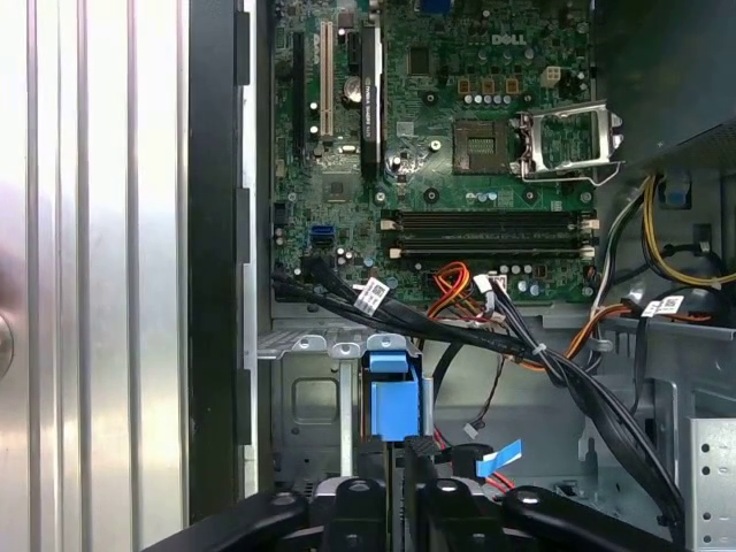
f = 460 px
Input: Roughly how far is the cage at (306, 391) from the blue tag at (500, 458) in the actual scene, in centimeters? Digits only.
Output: 19.7
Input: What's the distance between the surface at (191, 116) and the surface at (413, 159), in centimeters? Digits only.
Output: 19.4
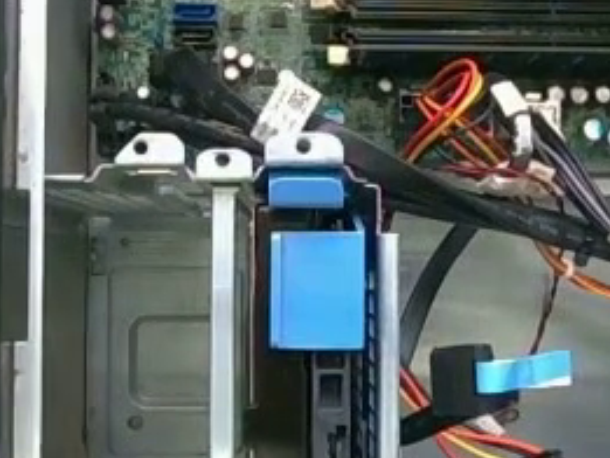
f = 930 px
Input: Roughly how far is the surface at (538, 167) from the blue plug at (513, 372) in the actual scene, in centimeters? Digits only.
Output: 12.5
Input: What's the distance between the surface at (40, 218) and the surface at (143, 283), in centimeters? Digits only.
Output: 16.5
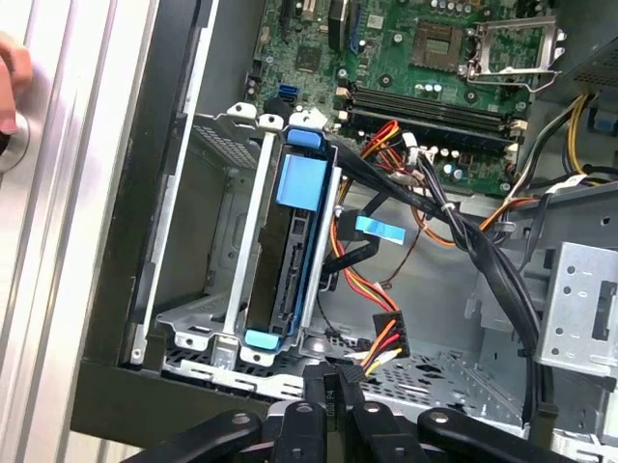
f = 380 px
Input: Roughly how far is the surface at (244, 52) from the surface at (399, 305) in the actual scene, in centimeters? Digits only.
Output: 25.6
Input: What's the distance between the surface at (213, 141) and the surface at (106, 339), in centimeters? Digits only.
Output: 14.0
